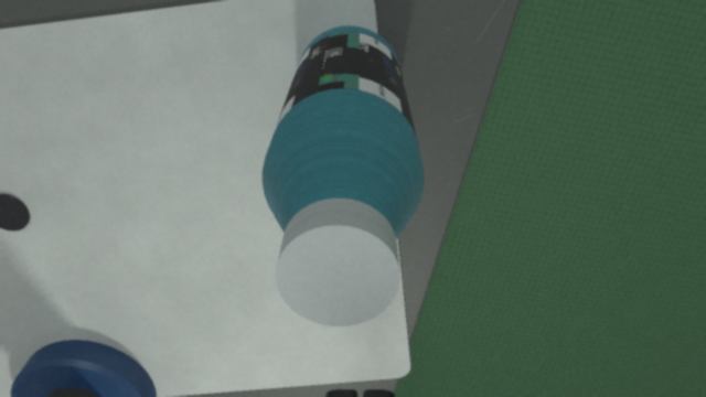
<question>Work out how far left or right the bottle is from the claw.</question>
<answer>left 0.5 centimetres</answer>
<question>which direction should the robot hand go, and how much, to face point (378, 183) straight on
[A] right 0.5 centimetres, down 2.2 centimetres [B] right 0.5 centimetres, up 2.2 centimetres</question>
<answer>[B]</answer>
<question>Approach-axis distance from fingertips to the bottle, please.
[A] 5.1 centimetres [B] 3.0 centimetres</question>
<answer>[A]</answer>
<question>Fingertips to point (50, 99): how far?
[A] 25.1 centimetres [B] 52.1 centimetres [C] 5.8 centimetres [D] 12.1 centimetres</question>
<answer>[A]</answer>
